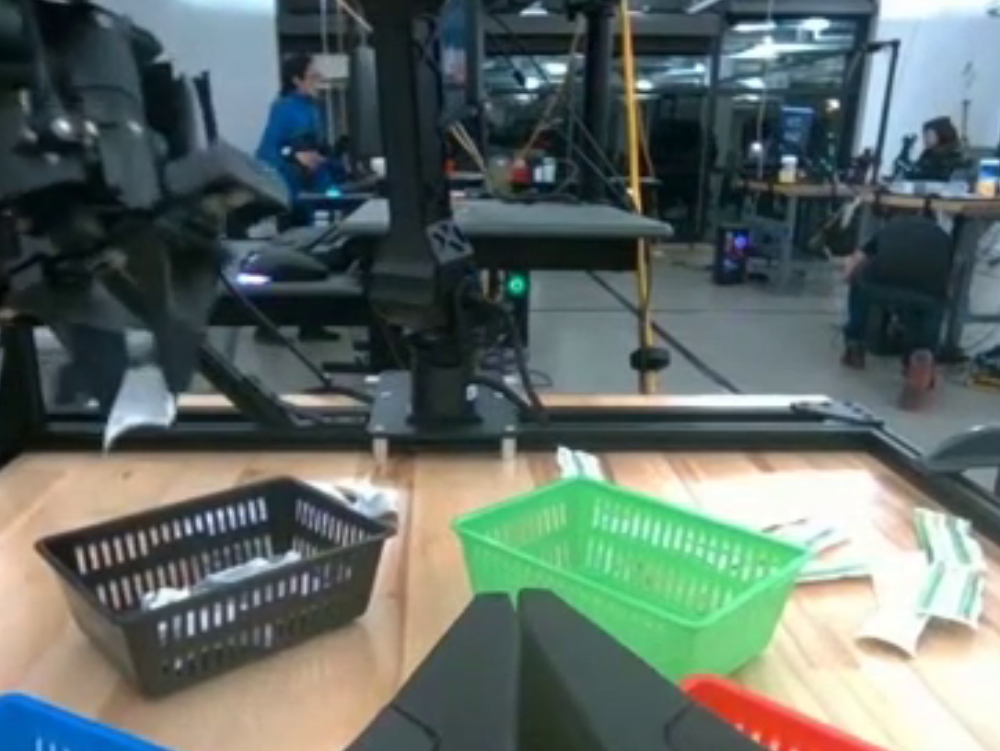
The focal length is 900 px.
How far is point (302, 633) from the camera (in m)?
0.468
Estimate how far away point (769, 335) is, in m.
3.958
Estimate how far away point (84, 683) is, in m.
0.437
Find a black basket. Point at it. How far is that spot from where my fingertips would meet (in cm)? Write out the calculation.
Where the fingertips would meet: pixel (527, 626), depth ≈ 10.9 cm
Black basket: pixel (175, 644), depth ≈ 41.8 cm
Forward = object depth - fingertip depth = 41.8 - 10.9 = 30.9 cm
Right of the fingertips ≈ -13.4 cm
Down from the fingertips ≈ 6.1 cm
Straight-line distance = √(forward² + right² + down²) = √(30.9² + (-13.4)² + 6.1²) = 34.2 cm
